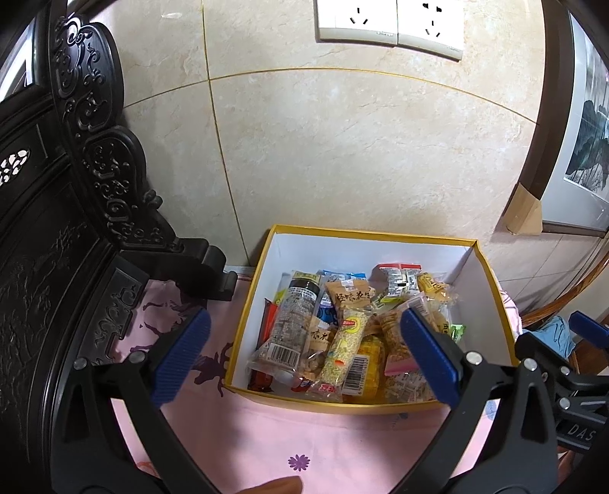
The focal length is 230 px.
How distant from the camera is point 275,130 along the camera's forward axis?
0.857 feet

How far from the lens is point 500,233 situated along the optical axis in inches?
13.53

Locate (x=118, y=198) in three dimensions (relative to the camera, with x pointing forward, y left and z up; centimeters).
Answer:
(23.8, 24.9, 5.8)

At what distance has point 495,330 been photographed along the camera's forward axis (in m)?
0.215

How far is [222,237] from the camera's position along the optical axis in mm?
394

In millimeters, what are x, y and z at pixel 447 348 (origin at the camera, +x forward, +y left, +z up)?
(72, -57, -42)

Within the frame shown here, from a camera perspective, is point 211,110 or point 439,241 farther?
point 439,241

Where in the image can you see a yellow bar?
[344,345]

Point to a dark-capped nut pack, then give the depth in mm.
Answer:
(291, 322), 274 mm

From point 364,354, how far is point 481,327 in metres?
0.184

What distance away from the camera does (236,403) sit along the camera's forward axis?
0.250 m

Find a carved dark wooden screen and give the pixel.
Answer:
(76, 190)

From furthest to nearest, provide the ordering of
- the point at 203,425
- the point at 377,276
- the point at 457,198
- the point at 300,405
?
the point at 377,276 > the point at 457,198 > the point at 203,425 > the point at 300,405

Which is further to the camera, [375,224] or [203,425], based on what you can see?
[375,224]

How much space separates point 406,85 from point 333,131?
10.9cm

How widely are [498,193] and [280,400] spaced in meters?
0.426

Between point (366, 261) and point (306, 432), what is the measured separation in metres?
0.267

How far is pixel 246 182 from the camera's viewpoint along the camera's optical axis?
317 millimetres

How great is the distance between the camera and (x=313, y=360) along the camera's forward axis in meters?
0.254

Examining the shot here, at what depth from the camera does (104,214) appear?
0.835ft
